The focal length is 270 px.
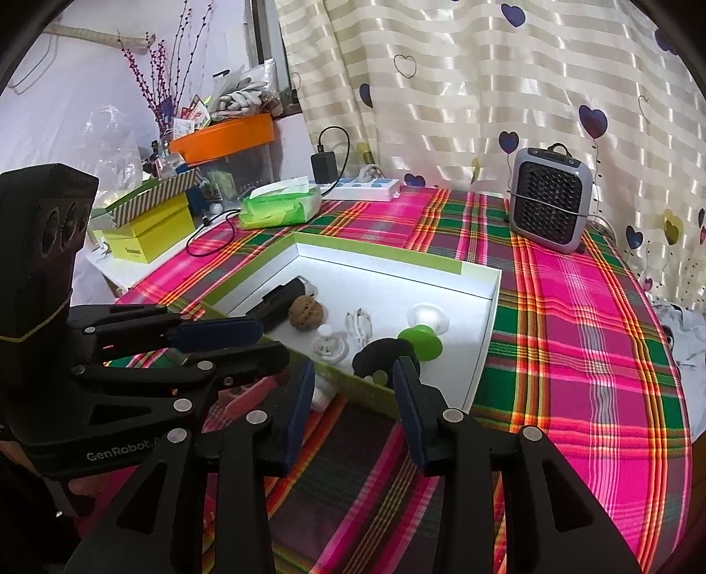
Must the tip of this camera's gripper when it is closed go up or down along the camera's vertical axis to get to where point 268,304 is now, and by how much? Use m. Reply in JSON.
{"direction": "up", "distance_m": 0.029}

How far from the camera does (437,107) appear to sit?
1.327 feet

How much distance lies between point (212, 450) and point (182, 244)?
0.52 metres

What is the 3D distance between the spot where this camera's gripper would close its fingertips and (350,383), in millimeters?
34

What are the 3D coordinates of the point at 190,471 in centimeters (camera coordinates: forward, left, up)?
(5.3, 4.4, -4.8)

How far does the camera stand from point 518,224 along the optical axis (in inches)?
12.63

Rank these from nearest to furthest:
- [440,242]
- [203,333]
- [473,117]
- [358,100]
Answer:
[203,333]
[440,242]
[473,117]
[358,100]

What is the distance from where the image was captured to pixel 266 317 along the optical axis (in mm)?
230

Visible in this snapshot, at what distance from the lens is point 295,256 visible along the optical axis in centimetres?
33.8

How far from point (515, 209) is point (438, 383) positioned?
0.28 m

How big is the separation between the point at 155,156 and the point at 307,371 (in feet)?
3.76

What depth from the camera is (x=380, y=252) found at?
0.28 meters

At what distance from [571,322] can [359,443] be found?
0.732 feet

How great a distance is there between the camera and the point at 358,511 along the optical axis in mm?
117

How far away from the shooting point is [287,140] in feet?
2.02

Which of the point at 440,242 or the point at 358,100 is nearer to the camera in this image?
the point at 440,242

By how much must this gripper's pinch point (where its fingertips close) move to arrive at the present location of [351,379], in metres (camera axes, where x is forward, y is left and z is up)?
(0.027, 0.001, -0.013)

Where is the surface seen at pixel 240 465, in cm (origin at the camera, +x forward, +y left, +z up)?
(5.5, 2.8, -4.3)

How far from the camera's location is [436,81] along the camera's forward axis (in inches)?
14.57

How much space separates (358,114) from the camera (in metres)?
0.48

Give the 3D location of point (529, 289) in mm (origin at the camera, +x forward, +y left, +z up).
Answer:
(243, -189, 7)

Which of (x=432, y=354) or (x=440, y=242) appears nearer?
(x=432, y=354)

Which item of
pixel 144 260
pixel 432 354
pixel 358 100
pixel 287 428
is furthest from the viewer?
pixel 358 100

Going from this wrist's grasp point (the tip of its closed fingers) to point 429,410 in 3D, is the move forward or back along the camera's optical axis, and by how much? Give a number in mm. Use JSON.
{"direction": "back", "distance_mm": 48}

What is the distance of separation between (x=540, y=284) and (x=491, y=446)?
25.3cm

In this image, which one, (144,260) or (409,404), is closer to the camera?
(409,404)

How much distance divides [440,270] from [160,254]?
20.45 inches
